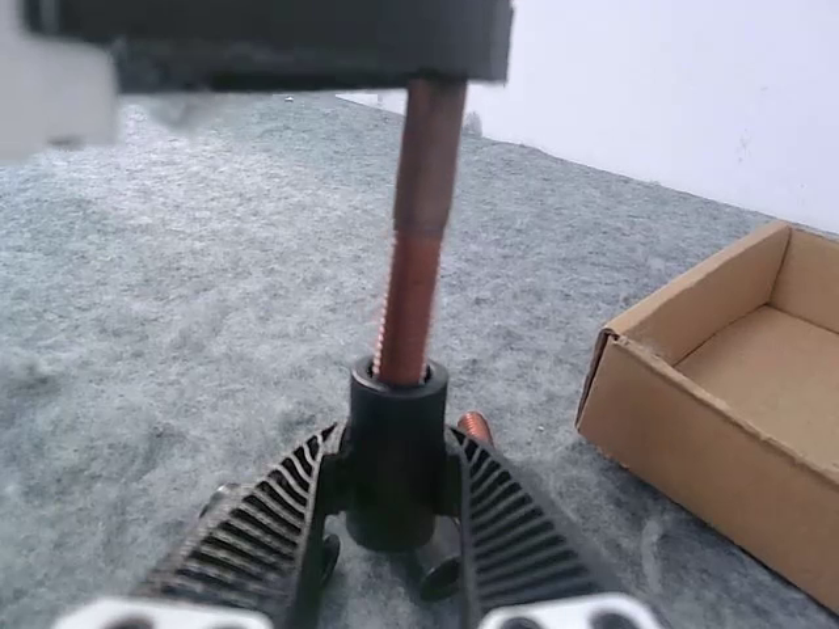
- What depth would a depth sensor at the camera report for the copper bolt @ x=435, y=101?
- 0.086 m.
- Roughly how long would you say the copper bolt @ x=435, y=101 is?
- 0.052 m.
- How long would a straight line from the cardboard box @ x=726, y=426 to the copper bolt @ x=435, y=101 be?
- 0.120 m.
